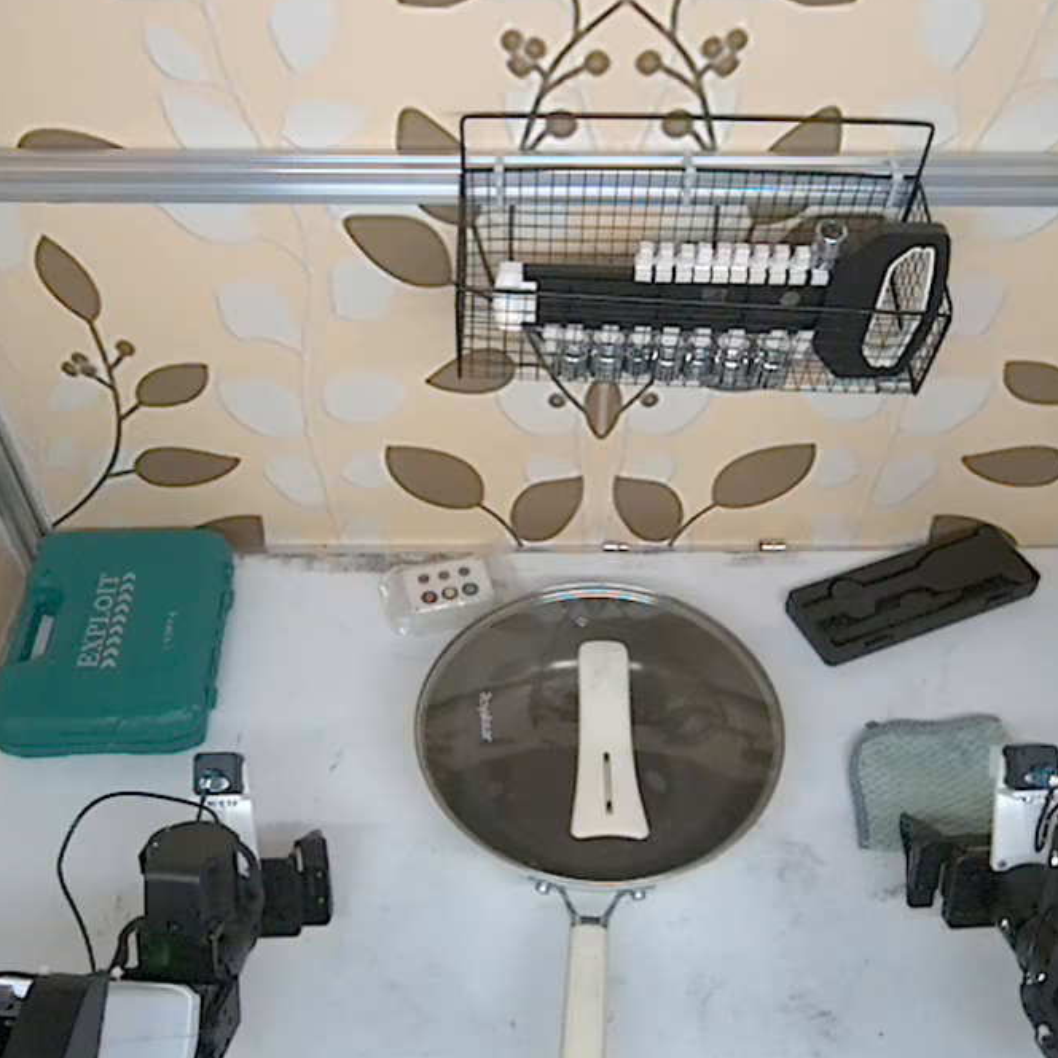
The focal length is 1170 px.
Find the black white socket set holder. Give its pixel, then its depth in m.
(674, 316), 0.869 m
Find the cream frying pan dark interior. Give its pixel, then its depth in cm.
(590, 877), 88.0 cm
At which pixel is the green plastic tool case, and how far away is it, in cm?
(126, 634), 109.2 cm
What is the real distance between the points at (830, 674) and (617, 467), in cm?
29.6
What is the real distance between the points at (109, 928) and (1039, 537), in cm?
100.7
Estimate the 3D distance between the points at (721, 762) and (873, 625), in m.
0.272
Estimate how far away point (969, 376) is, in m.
1.097
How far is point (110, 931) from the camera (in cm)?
74.9
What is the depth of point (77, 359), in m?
1.087
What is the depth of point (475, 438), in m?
1.154
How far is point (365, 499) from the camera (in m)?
1.211
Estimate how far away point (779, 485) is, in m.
1.199
